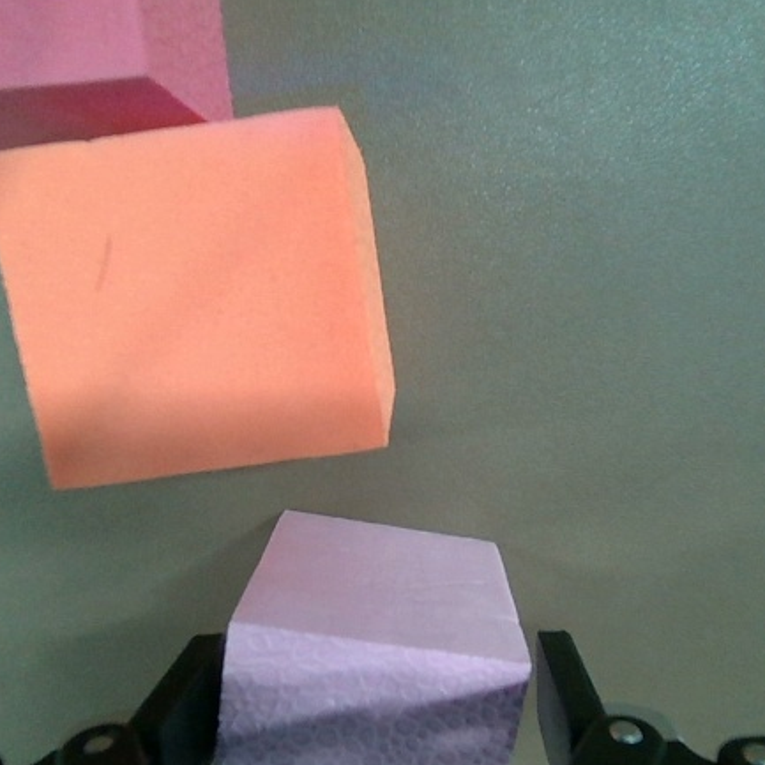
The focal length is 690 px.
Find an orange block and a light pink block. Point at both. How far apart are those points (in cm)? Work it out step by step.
Orange block: pixel (189, 265), depth ≈ 11.8 cm
Light pink block: pixel (378, 663), depth ≈ 13.1 cm
Difference across the image ≈ 8.0 cm
Depth difference = 13.1 − 11.8 = 1.3 cm
Distance = √(difference across the image² + depth difference²) = √(8.0² + 1.3²) = 8.1 cm
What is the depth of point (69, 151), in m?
0.113
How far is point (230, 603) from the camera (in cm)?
19.4
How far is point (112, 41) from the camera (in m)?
0.110
